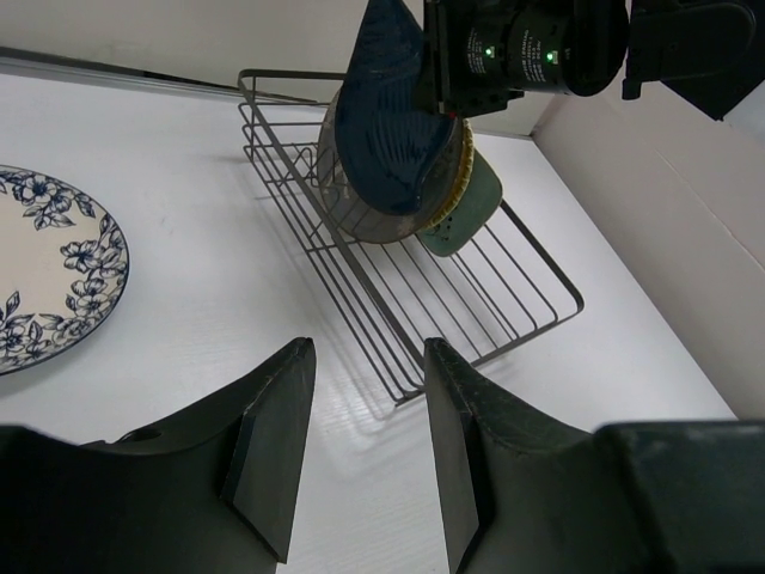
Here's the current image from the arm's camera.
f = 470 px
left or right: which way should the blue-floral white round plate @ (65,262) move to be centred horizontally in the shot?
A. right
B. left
A
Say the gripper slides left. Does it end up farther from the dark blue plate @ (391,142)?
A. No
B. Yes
B
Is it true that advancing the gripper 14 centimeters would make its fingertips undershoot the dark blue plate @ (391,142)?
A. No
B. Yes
B
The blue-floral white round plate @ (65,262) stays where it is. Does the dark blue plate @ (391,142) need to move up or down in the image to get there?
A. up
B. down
B
